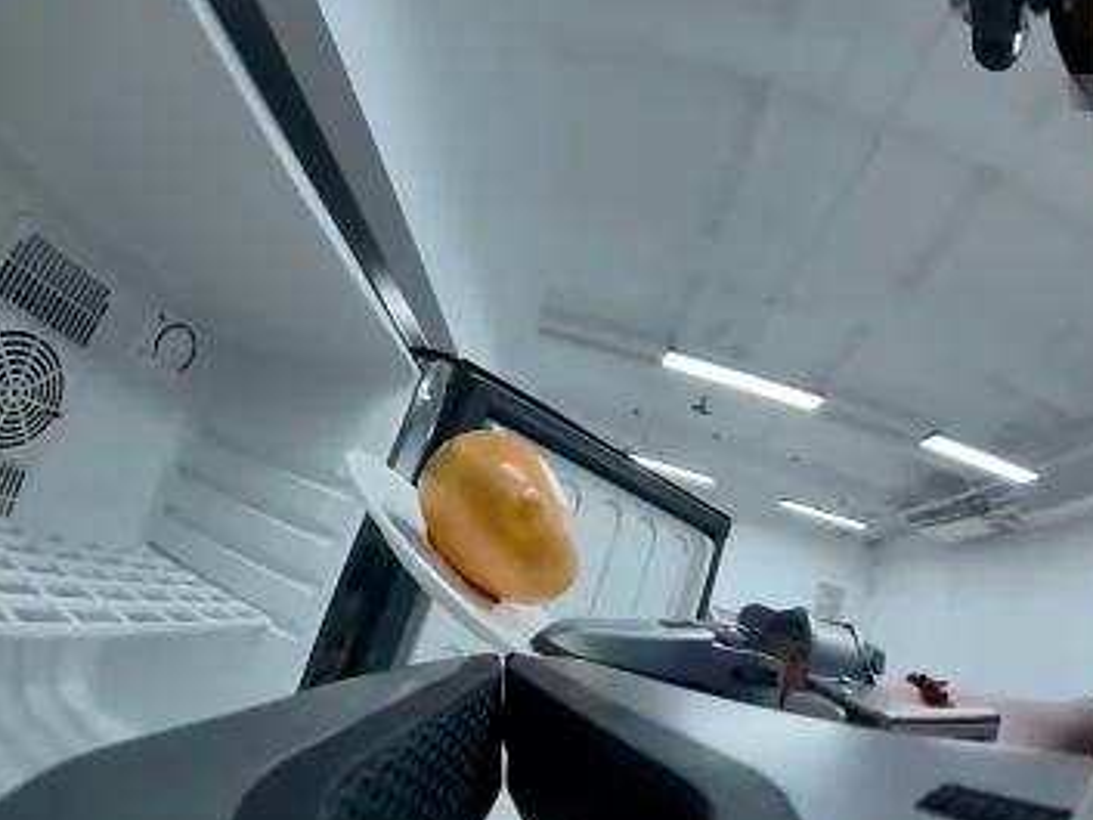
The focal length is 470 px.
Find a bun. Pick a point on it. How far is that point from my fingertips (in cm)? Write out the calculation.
Where the fingertips would meet: at (531, 636), depth ≈ 11.0 cm
Bun: at (496, 515), depth ≈ 19.8 cm
Forward = object depth − fingertip depth = 19.8 − 11.0 = 8.8 cm
Right of the fingertips ≈ -0.9 cm
Down from the fingertips ≈ -1.3 cm
Total distance = √(forward² + right² + down²) = √(8.8² + (-0.9)² + (-1.3)²) = 8.9 cm
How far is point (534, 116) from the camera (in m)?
2.497
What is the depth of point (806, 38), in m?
1.624
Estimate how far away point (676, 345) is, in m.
4.176
